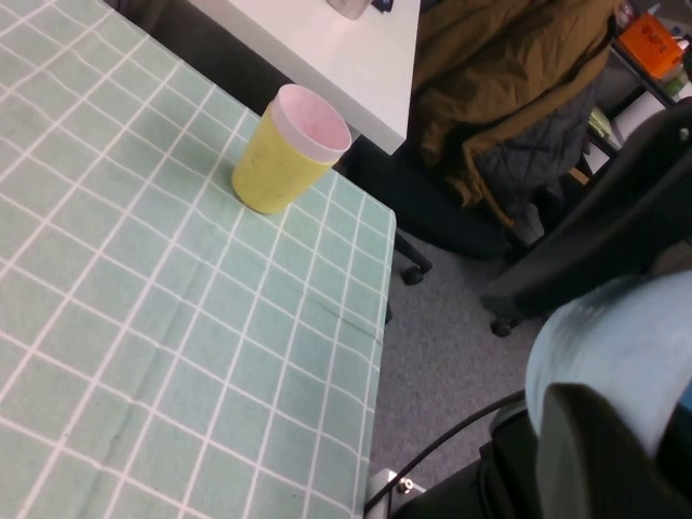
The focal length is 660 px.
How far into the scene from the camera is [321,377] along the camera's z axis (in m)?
0.520

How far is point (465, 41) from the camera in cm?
169.9

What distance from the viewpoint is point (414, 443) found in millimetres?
1559

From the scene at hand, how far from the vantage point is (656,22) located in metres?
2.742

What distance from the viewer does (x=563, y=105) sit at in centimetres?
172.7

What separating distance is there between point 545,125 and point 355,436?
4.615 ft

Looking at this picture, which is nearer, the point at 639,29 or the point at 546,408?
the point at 546,408

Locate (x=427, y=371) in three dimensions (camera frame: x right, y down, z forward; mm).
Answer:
(211, 287, 1765)

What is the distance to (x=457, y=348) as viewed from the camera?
193.1 centimetres

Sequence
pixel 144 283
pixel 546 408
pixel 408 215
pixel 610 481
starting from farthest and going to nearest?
pixel 408 215, pixel 144 283, pixel 546 408, pixel 610 481

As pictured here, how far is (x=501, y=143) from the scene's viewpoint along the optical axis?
1.703 meters

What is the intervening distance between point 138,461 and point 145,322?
0.100m

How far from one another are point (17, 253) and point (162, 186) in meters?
0.148

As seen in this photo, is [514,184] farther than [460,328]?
No

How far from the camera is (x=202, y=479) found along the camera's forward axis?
399 millimetres

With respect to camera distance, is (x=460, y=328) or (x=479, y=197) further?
(x=460, y=328)

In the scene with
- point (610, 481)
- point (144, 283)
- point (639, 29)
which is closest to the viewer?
point (610, 481)

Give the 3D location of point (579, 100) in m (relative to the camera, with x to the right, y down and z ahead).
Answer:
(0.609, -0.438, 1.757)

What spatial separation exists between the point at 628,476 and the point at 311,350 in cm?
45.6

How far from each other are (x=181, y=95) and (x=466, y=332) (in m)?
1.519

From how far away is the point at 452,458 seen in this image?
1576 millimetres

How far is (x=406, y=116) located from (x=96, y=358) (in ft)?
2.224

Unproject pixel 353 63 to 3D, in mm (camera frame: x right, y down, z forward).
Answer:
(6, -298, 973)
